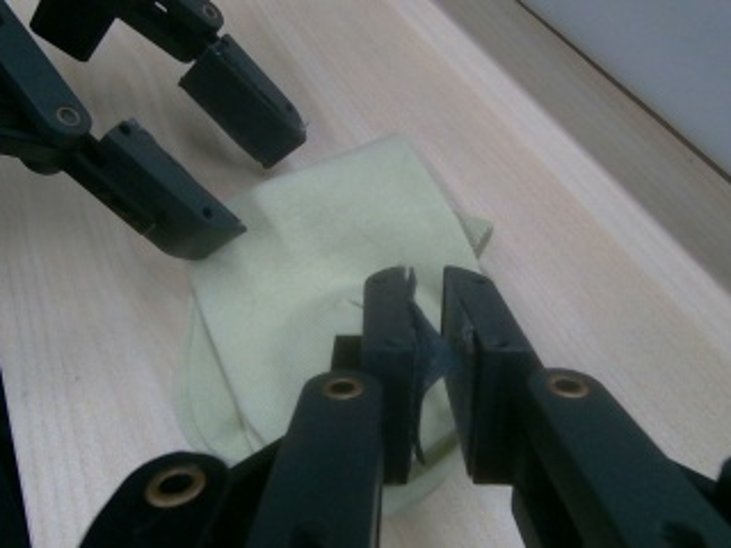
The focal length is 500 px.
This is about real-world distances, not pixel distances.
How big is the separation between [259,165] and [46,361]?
0.317 feet

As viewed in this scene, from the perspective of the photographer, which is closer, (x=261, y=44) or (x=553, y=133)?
(x=553, y=133)

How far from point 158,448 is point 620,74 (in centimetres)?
20.4

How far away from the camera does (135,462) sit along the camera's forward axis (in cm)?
14.1

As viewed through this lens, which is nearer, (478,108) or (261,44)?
(478,108)

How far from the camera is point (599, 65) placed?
193 mm

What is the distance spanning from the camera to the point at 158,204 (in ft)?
0.428

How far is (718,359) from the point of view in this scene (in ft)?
0.461

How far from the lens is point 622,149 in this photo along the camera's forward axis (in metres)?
0.179

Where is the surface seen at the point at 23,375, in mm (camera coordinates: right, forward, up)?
(-106, 156, -32)

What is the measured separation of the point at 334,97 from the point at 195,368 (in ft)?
0.394

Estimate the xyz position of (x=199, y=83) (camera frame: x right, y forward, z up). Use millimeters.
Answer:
(-53, 161, 62)

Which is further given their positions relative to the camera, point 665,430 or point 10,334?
point 10,334

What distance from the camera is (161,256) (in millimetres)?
173

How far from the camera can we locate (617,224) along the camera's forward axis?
164mm

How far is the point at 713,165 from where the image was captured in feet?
0.564

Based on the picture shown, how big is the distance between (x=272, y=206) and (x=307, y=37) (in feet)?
0.337
